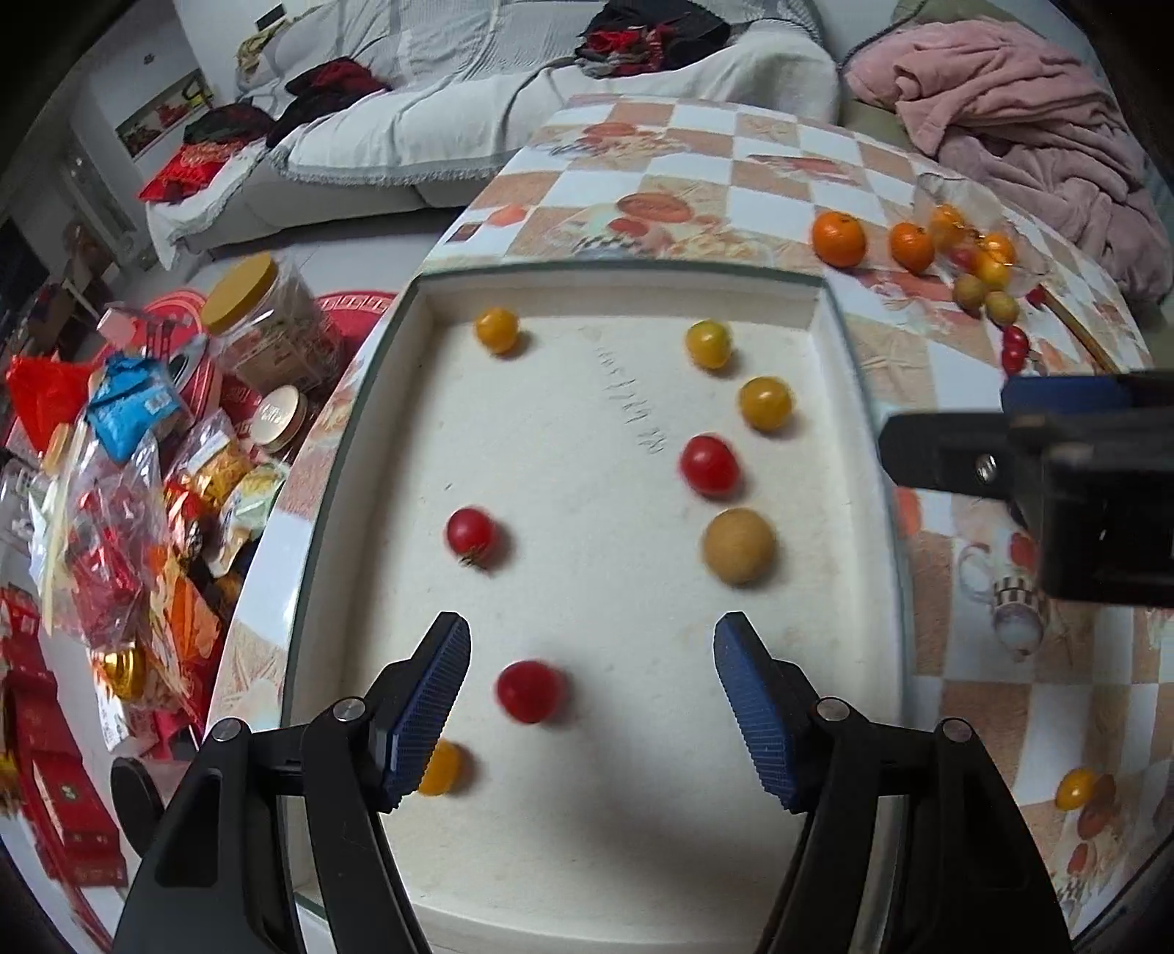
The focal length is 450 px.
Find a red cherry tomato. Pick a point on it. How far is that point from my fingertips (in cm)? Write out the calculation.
Where the fingertips would meet: pixel (590, 619), depth ≈ 13.1 cm
Red cherry tomato: pixel (711, 468), depth ≈ 15.8 cm
Ahead = object depth - fingertip depth = 15.8 - 13.1 = 2.7 cm
Right of the fingertips ≈ 4.3 cm
Down from the fingertips ≈ -4.6 cm
Total distance = sqrt(ahead^2 + right^2 + down^2) = sqrt(2.7^2 + 4.3^2 + (-4.6)^2) = 6.9 cm
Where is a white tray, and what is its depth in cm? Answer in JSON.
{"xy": [621, 826], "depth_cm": 12.6}
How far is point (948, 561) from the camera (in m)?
0.15
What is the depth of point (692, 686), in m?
0.14
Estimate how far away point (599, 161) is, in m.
0.30
